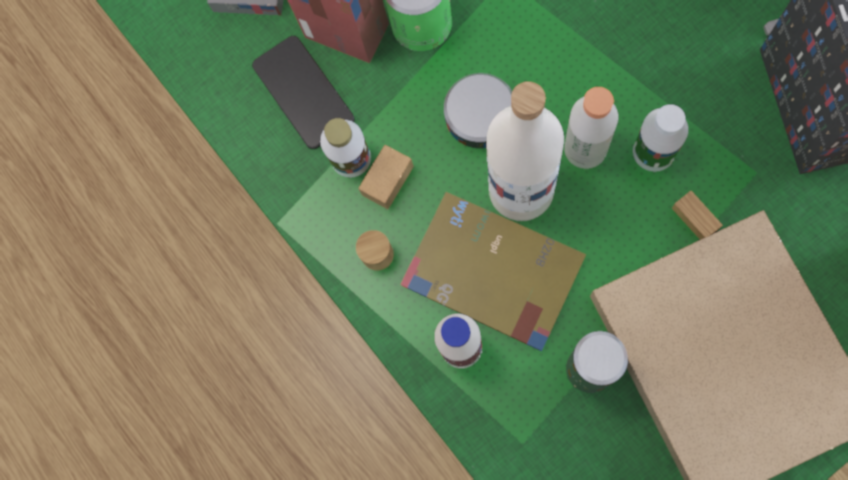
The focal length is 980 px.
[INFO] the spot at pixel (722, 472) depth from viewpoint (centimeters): 102.9
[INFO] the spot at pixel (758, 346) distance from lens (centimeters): 105.5
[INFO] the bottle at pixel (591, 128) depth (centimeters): 103.2
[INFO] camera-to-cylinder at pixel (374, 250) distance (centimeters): 110.7
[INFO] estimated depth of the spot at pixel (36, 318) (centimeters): 187.9
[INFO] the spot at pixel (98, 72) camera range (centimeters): 198.2
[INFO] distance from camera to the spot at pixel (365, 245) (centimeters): 110.9
